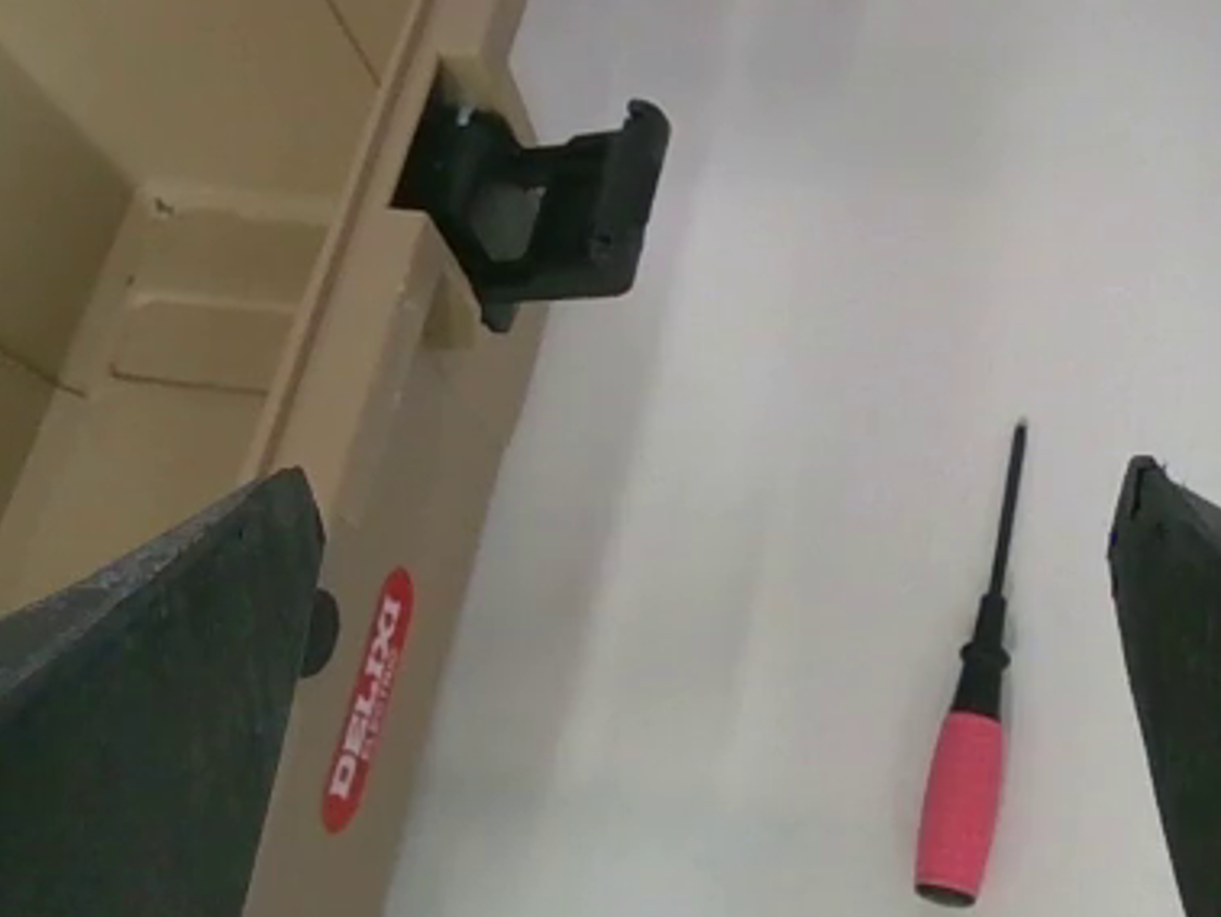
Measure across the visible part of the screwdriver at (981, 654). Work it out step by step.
Actual size ≈ 16.2 cm
Edge pixels: (946, 905), (1014, 426)
Apparent size = √((1014 - 946)² + (905 - 426)²) = 484 px
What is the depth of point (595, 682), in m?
0.473
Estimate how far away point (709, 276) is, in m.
0.538
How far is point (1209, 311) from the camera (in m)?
0.498
